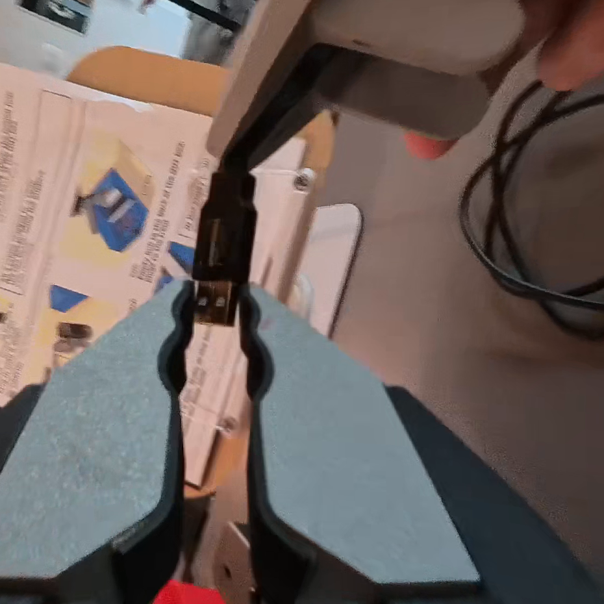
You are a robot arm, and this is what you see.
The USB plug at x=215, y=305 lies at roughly 0.141 metres from the camera.
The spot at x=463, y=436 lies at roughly 0.327 metres from the camera.
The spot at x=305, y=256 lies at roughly 0.557 metres from the camera.
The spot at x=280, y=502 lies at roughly 0.072 metres from the camera.
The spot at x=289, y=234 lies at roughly 0.396 metres from the camera.
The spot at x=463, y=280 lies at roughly 0.364 metres from the camera.
